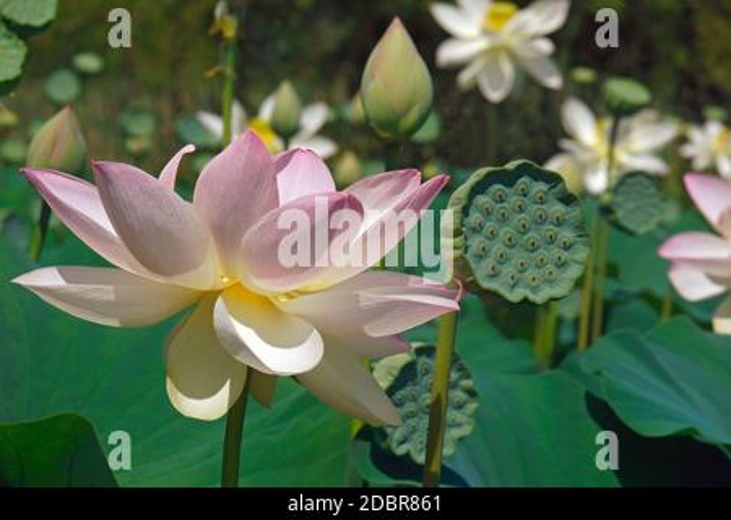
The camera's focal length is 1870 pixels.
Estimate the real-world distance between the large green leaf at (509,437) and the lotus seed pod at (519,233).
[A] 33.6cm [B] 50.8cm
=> A
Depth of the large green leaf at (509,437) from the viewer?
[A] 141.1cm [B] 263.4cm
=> A
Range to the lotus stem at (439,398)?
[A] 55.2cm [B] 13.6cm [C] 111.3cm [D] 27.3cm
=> C
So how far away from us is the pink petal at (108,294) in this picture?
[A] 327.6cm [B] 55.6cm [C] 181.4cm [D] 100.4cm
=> D
